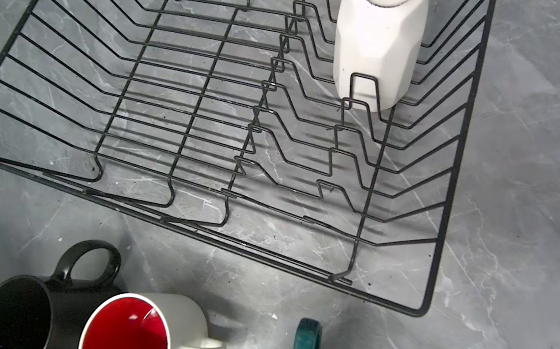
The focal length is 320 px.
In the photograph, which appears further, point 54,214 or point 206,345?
point 54,214

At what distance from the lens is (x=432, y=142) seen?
34.5cm

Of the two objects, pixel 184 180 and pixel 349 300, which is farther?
pixel 184 180

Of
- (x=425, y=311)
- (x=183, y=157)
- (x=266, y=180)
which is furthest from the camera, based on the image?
(x=183, y=157)

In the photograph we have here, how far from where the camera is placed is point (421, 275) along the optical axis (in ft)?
0.991

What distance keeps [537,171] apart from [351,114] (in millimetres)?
201

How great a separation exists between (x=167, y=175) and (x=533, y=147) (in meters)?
0.408

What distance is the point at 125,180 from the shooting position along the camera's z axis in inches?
16.27

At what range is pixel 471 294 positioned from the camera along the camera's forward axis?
0.287 metres

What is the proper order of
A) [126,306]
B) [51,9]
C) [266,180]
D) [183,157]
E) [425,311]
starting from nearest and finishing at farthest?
[425,311]
[126,306]
[266,180]
[183,157]
[51,9]

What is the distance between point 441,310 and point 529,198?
0.461 feet

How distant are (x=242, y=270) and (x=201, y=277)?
4.8cm

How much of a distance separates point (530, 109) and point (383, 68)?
0.191 metres

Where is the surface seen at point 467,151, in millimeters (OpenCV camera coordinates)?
(204, -22, 334)

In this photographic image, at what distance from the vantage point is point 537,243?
289mm

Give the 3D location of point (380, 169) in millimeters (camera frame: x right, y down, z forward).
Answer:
(113, -3, 346)

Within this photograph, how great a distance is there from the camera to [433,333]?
0.283m

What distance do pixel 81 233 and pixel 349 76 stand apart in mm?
361

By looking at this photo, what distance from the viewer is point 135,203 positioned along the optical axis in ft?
1.296

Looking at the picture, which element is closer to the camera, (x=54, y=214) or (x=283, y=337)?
(x=283, y=337)

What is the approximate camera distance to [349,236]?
0.306 m

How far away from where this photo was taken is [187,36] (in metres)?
0.468

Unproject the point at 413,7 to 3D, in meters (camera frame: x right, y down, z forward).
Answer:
(0.101, -0.116, 0.243)
